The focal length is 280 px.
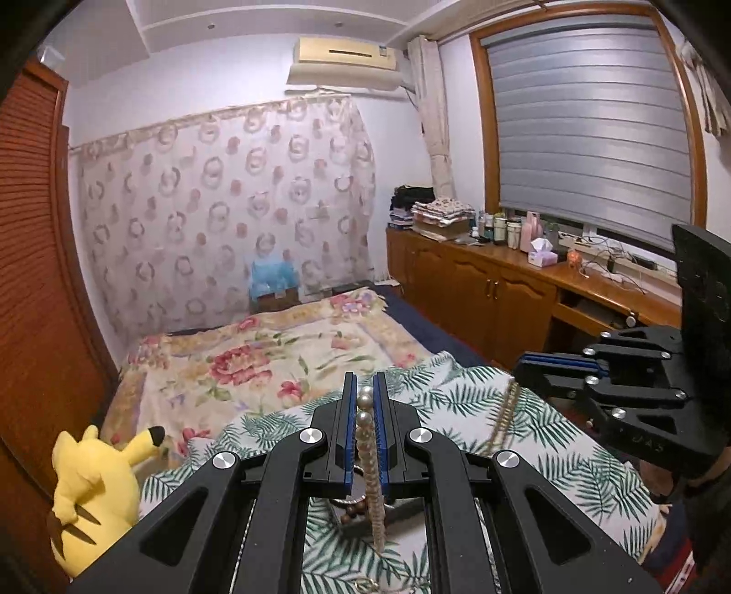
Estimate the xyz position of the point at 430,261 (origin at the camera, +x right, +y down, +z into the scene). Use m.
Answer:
(0.456, -0.346, 1.897)

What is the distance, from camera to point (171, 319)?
5.760 feet

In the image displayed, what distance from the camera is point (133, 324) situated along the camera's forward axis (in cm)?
160.4

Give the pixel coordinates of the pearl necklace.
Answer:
[371, 462]

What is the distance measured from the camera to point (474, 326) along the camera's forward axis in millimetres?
1657

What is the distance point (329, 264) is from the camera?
7.140 ft

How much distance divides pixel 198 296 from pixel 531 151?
2.52 metres

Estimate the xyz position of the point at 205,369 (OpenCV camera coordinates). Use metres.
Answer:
(-0.667, 0.245, 1.027)

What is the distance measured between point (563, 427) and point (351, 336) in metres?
0.96

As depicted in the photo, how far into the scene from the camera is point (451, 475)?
2.39 inches

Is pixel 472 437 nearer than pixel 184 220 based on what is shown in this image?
Yes

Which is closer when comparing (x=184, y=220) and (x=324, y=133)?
(x=184, y=220)

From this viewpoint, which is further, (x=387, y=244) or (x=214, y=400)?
(x=387, y=244)

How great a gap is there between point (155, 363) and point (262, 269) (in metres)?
1.13

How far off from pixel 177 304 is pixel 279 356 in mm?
1238

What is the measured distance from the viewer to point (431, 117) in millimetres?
1767

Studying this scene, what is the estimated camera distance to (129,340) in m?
1.62

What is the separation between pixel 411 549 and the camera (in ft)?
0.77
